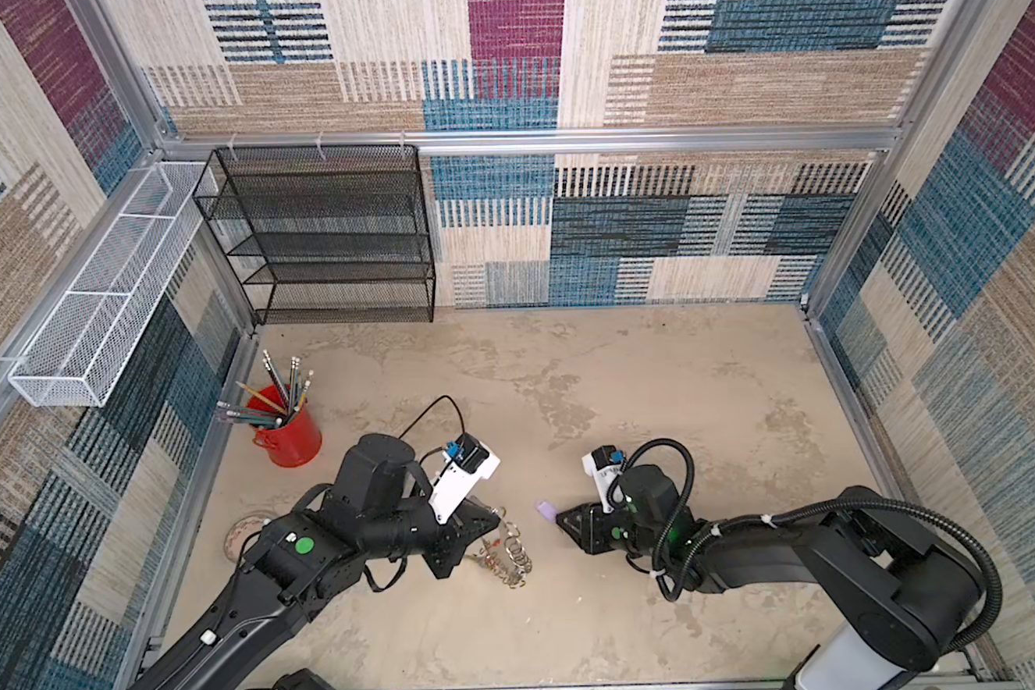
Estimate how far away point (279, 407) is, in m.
0.977
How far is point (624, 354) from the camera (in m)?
1.168
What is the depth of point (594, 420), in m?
1.062
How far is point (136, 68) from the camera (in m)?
0.866
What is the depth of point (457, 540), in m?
0.614
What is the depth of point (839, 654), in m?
0.572
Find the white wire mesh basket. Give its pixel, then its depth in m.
(71, 357), 0.713 m
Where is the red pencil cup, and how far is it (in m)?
(288, 429), 0.924 m
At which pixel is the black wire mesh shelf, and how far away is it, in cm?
(342, 233), 111.5 cm
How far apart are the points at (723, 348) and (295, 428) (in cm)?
80.8
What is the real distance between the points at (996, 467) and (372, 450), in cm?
83.9
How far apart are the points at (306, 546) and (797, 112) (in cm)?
95.6
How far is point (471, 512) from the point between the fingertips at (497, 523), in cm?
7.3
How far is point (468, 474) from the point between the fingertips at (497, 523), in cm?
12.1
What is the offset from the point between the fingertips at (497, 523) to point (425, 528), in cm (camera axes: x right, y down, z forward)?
-7.4, -2.1, -9.7
